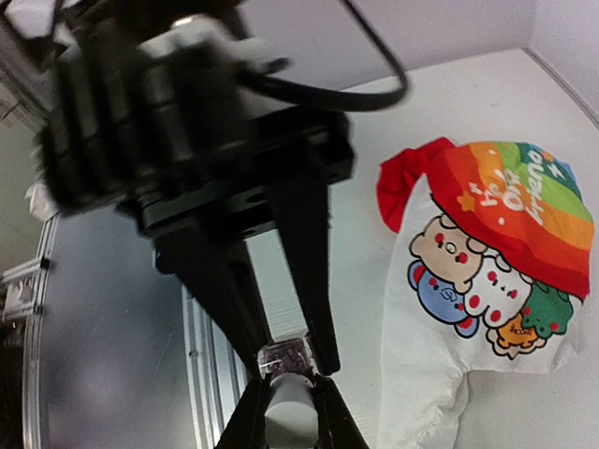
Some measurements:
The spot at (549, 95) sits 0.462 meters from the camera.
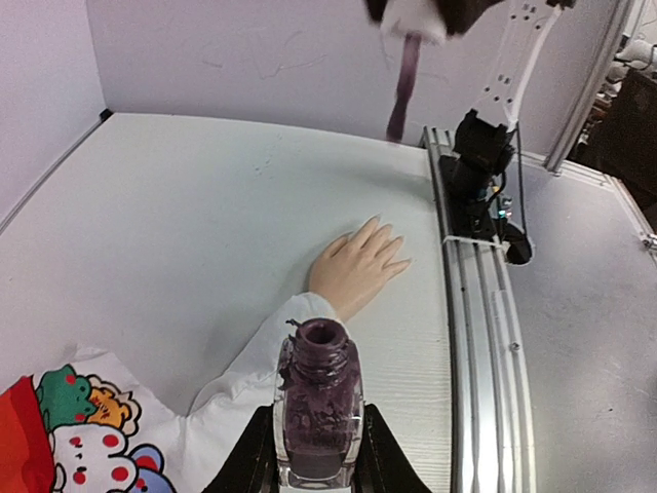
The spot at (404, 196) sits 0.548 meters from the camera.
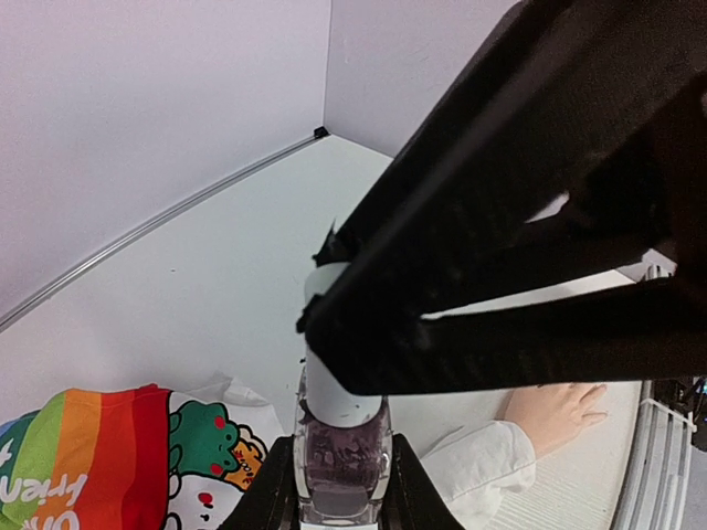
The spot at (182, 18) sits 0.432 meters from the camera.
